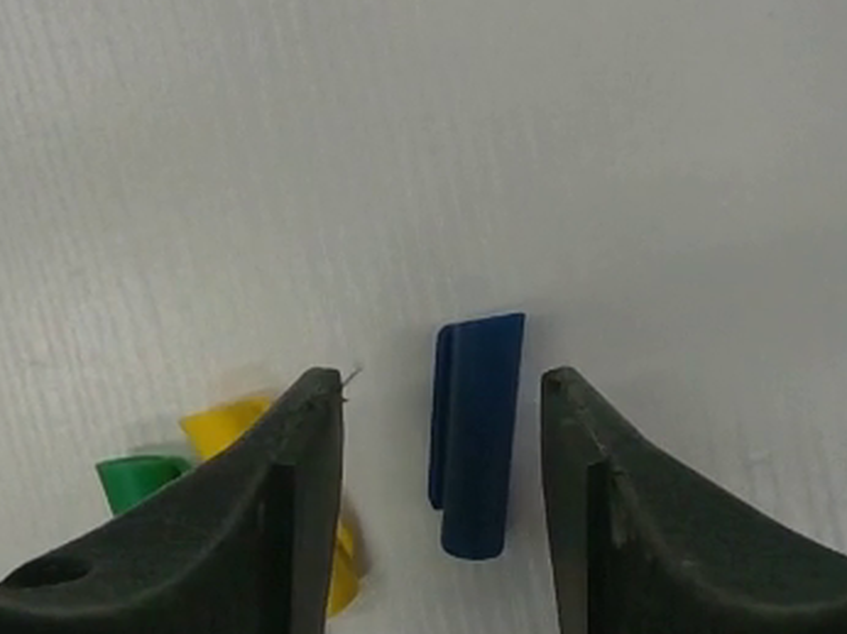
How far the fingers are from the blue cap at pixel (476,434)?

approximately 0.6 inches

